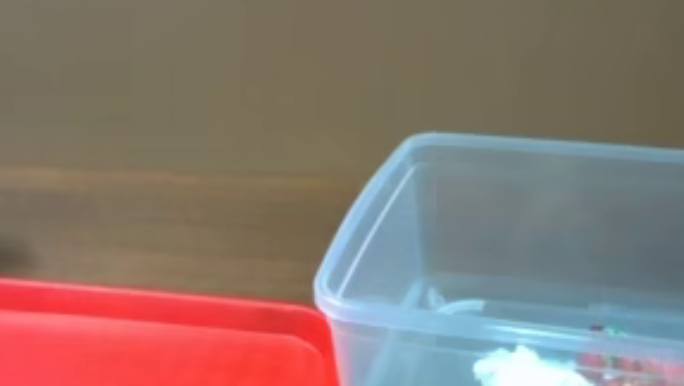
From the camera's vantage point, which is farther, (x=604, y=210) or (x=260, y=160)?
(x=260, y=160)

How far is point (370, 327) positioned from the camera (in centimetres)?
27.9

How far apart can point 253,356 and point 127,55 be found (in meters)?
0.319

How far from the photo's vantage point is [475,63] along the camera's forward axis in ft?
1.906

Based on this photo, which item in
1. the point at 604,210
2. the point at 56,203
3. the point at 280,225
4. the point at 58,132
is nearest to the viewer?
the point at 604,210

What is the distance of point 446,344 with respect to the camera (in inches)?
10.68

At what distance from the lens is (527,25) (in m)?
0.561

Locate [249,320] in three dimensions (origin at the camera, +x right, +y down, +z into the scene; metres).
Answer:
(-0.051, 0.072, 0.443)

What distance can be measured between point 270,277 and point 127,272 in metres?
0.095

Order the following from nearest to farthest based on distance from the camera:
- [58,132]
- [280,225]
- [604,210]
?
[604,210] < [280,225] < [58,132]

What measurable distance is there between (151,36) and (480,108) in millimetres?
264

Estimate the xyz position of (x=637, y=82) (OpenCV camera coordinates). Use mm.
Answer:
(222, -83, 560)

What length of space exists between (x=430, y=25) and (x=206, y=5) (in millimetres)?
172

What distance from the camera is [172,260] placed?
52.8cm

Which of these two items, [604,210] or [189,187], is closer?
[604,210]

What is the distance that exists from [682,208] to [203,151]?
0.400m

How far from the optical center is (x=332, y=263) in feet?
0.998

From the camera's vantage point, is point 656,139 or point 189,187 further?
point 189,187

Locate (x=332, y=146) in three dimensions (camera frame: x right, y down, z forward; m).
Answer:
(-0.005, -0.038, 0.635)

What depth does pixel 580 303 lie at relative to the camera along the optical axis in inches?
17.39

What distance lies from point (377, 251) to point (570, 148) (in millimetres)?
126

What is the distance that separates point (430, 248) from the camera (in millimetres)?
444

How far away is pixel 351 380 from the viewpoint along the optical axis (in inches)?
11.84
